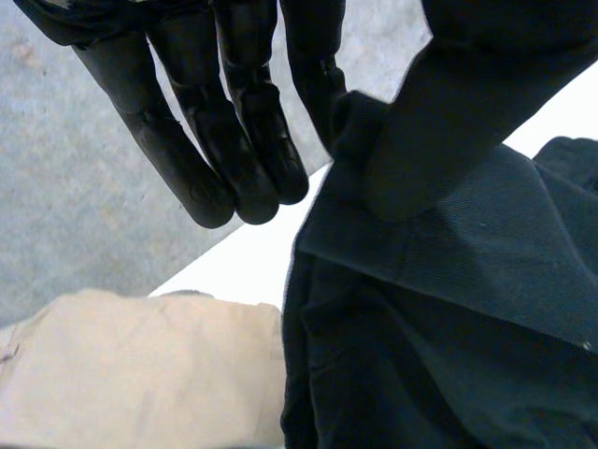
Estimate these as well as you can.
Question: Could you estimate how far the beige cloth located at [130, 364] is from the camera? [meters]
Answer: 0.320 meters

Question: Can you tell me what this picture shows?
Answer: A black robotic hand reaches over a dark piece of fabric, with a beige cloth beside it on a white surface and a speckled grey floor beyond.

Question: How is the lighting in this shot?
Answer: Bright, with the pale areas overexposed.

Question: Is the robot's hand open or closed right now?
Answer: The hand looks open, with its fingers extended.

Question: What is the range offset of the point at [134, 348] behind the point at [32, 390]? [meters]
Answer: 0.060 meters

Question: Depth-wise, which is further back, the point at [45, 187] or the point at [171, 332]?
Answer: The point at [45, 187]

